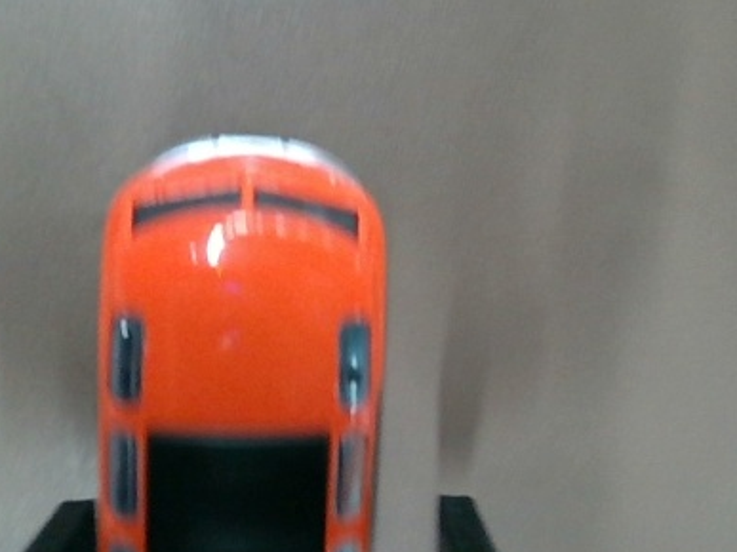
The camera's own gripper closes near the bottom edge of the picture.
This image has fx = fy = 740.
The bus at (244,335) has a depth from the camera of 12 cm.
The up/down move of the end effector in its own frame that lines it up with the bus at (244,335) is 5 cm up.
